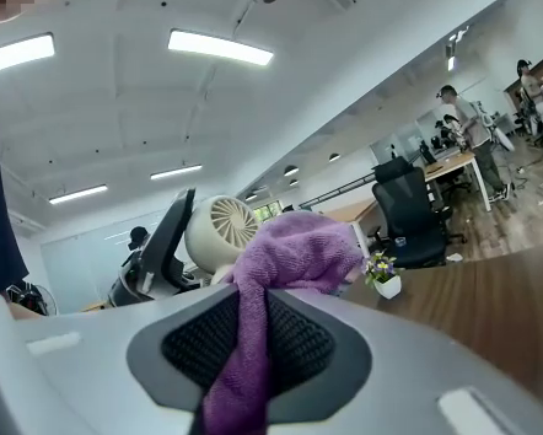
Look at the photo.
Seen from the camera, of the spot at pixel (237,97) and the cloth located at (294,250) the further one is the spot at pixel (237,97).
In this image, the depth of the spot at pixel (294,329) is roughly 0.3 ft.
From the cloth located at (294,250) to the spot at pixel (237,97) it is 14.0 ft.
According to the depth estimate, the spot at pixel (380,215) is 8.1 ft from the camera.
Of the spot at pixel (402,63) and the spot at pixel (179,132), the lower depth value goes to the spot at pixel (402,63).
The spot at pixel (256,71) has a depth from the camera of 9.5 ft.
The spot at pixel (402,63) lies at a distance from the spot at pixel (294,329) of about 9.8 ft.
